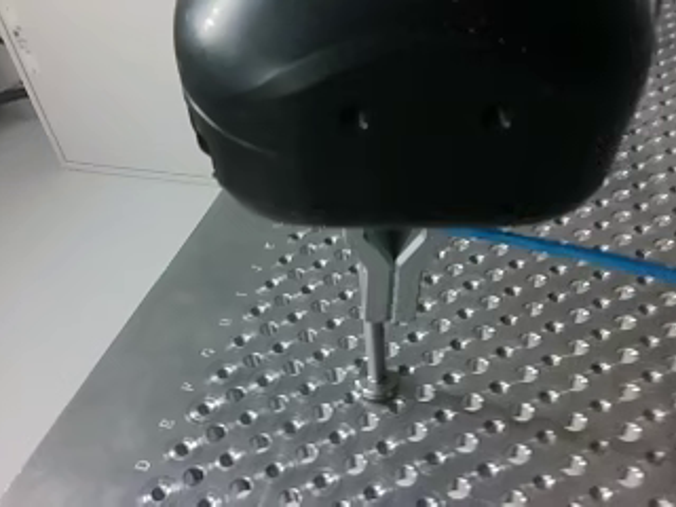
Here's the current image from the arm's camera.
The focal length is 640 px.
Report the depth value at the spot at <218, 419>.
27.3 cm
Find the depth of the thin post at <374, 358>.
26.3 cm
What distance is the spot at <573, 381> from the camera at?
27.6 cm
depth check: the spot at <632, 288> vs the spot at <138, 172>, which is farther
the spot at <138, 172>
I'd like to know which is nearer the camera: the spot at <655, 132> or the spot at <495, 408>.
the spot at <495, 408>
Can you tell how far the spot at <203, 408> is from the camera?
27.9 cm
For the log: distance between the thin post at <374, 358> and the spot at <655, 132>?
26.7 cm
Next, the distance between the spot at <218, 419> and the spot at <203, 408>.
1.0 cm
